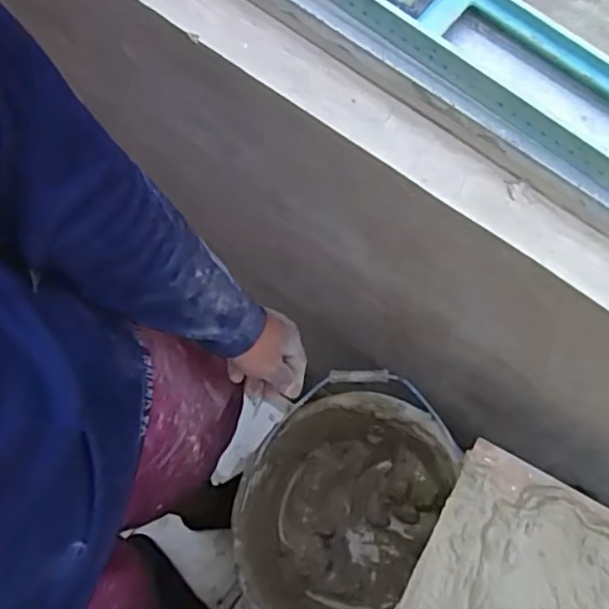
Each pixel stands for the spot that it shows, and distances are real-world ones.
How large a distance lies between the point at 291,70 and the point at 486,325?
25.2cm

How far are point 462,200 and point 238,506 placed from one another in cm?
54.3

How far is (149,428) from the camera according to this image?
598mm

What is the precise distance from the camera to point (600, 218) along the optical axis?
345 mm

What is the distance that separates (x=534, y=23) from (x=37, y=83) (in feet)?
0.952

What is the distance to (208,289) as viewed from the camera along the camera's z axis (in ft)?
1.785

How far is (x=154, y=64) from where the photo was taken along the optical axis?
1.593 ft

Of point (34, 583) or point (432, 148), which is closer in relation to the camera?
point (432, 148)

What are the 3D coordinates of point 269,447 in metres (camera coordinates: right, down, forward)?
(-0.036, 0.173, 0.815)

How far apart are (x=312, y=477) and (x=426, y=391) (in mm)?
212

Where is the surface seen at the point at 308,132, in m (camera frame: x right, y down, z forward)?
(0.005, -0.114, 0.411)

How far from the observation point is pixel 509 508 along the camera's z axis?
51.7cm

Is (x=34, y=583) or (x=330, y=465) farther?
(x=330, y=465)

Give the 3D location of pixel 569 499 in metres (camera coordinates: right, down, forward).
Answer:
(0.221, 0.159, 0.512)

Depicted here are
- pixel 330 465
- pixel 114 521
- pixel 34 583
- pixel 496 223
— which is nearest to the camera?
pixel 496 223

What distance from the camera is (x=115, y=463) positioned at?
51.7 centimetres

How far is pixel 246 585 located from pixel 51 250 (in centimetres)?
49.5

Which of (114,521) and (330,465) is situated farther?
(330,465)

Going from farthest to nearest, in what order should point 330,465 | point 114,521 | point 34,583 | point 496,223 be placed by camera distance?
point 330,465 > point 114,521 > point 34,583 > point 496,223

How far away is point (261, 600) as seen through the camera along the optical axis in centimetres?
77.1

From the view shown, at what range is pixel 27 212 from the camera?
421 millimetres

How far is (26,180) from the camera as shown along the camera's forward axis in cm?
40.8

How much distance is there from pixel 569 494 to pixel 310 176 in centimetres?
33.5
